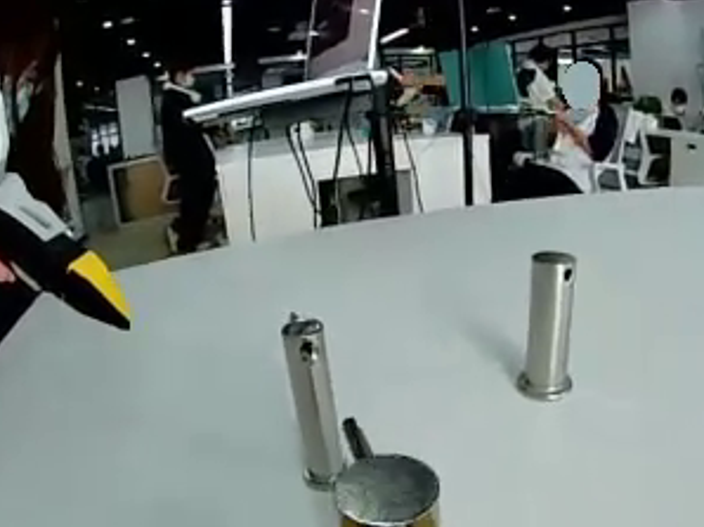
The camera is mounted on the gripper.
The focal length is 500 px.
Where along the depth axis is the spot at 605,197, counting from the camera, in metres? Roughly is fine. 0.65 metres
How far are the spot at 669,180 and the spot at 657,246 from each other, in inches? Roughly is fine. 129 inches
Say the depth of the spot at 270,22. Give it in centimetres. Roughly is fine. 475 centimetres
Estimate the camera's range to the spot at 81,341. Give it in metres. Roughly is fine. 0.33 metres
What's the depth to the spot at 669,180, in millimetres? 2996 millimetres
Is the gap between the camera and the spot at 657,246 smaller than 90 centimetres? yes
